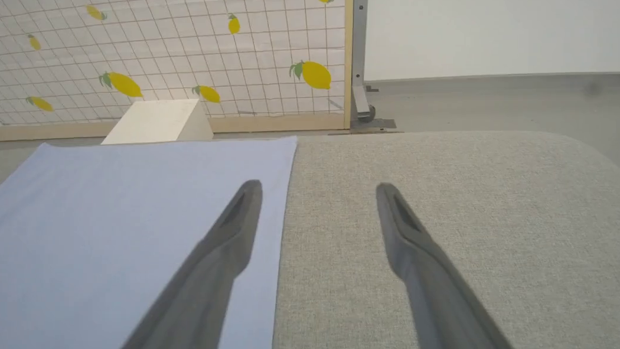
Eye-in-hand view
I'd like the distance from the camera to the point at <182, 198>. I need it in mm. From the viewpoint of this photo, the point at <182, 198> is 328 mm away.
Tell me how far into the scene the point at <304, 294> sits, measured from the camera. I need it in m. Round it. The camera sees the point at <304, 294> at a depth of 0.25 m.
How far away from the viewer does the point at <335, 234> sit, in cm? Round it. The point at <335, 234> appears at a camera distance of 28 cm.
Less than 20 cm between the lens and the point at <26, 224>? No.
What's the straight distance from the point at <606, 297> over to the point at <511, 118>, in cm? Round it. A string stretched from the point at <606, 297> to the point at <511, 118> would measure 80 cm.
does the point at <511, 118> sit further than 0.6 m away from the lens Yes.
